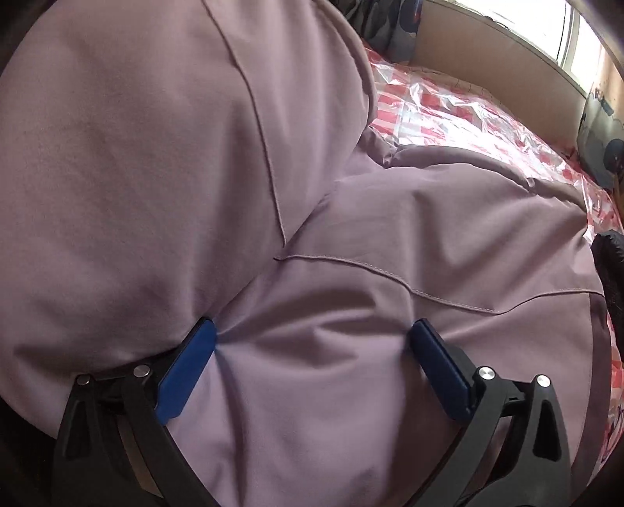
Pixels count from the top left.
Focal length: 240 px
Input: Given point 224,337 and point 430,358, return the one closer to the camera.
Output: Between point 224,337 and point 430,358, the one that comes first in depth is point 430,358.
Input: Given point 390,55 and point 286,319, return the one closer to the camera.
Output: Between point 390,55 and point 286,319, the one that comes first in depth is point 286,319.
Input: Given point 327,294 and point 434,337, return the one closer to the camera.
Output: Between point 327,294 and point 434,337, the one that comes first in depth is point 434,337.
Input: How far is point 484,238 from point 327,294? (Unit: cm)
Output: The distance from point 484,238 to point 327,294 is 9.8 centimeters.
